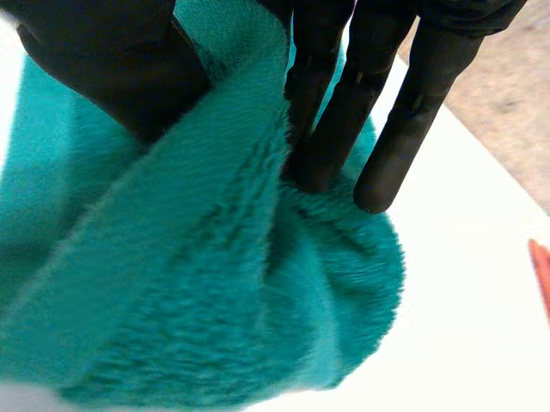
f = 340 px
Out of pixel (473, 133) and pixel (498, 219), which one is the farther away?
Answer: Pixel (473, 133)
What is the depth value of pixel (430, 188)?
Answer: Approximately 32.4cm
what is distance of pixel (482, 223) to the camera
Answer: Approximately 35.0cm
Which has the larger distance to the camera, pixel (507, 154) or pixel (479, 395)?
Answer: Pixel (507, 154)
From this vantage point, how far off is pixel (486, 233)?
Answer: Approximately 34.0cm
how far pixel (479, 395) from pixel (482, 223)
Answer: Approximately 21.4cm
